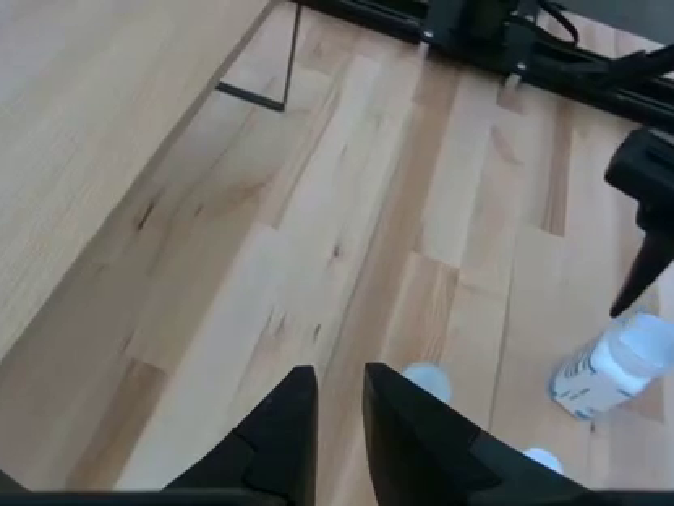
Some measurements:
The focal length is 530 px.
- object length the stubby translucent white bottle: 0.090m.
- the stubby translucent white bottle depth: 0.340m.
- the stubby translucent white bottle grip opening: 0.043m.
